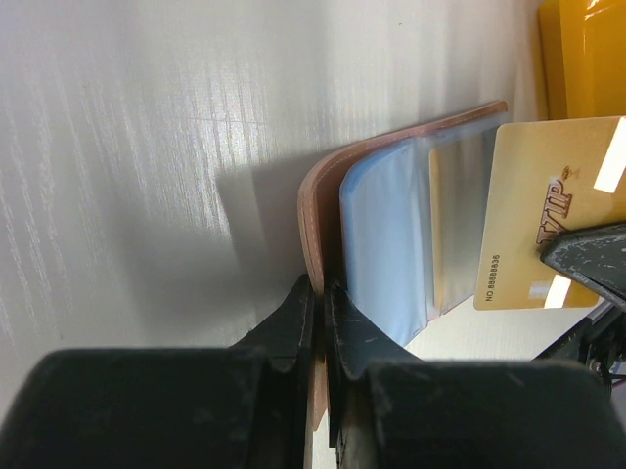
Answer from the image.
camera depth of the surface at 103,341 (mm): 110
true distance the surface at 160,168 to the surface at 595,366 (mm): 476
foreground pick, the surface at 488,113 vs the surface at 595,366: surface at 488,113
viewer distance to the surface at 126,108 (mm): 99
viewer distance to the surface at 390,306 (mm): 158
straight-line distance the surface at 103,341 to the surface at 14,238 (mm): 37
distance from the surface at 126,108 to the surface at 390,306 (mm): 118
